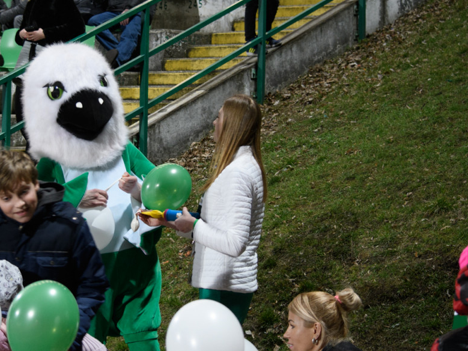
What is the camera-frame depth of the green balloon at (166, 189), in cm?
717.6
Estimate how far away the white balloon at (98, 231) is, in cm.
741.0
